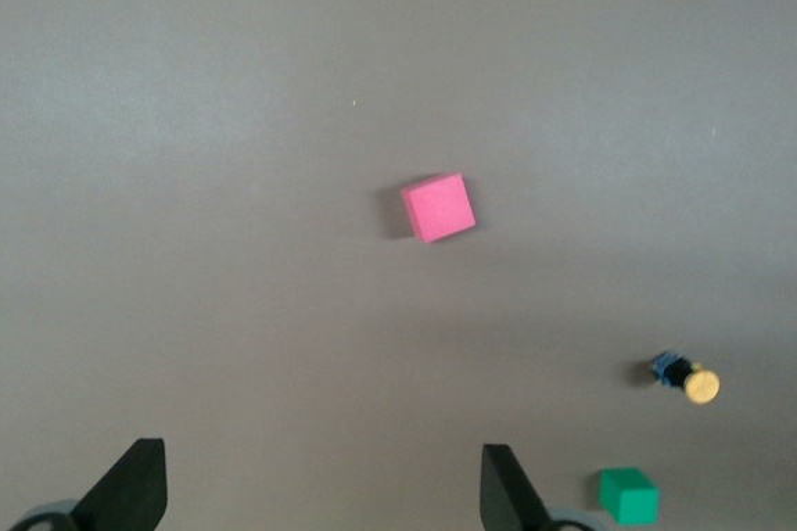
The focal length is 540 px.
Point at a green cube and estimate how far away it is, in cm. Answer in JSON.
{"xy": [628, 494], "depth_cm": 67.0}
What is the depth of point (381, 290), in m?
0.656
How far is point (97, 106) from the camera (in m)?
0.598
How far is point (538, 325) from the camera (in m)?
0.675
